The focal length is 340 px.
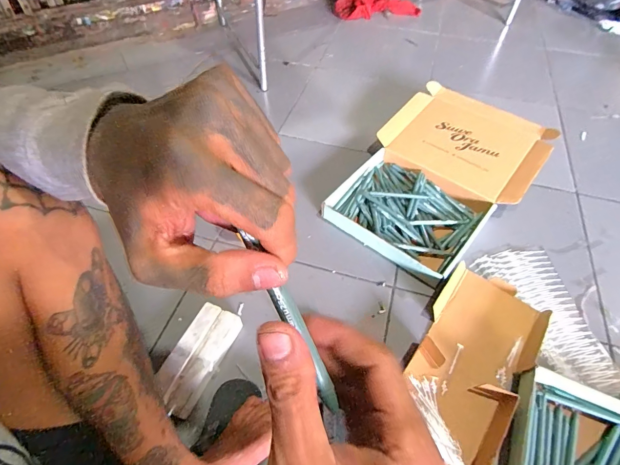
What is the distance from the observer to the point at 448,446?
52.4 cm

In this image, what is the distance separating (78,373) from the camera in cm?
30.4

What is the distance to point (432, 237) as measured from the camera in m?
0.750

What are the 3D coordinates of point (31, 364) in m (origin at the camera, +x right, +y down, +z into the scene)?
(-0.226, 0.108, 0.283)

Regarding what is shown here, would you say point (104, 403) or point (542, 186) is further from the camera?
point (542, 186)

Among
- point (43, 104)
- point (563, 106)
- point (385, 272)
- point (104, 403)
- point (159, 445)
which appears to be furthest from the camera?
point (563, 106)

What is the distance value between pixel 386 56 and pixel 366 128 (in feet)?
1.383

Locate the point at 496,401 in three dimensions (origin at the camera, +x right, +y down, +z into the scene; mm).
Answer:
(301, 272, 552)

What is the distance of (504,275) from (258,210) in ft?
2.354

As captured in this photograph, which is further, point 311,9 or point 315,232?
point 311,9

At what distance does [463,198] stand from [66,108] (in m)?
0.779

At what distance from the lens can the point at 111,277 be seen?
0.333 meters

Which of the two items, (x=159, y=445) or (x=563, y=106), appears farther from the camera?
(x=563, y=106)

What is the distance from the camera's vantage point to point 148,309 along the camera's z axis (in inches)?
26.02

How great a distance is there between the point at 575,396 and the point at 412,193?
0.472 meters

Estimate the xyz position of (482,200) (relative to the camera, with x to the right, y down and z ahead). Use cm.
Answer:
(39.2, -7.4, 78.1)

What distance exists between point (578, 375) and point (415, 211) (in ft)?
1.372

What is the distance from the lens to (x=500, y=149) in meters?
0.833

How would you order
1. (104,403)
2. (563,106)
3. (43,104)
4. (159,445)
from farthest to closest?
(563,106) → (159,445) → (104,403) → (43,104)

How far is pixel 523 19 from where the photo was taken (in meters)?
1.394

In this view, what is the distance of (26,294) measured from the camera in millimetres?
262

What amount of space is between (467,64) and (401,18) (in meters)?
0.383

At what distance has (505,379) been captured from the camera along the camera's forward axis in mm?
583
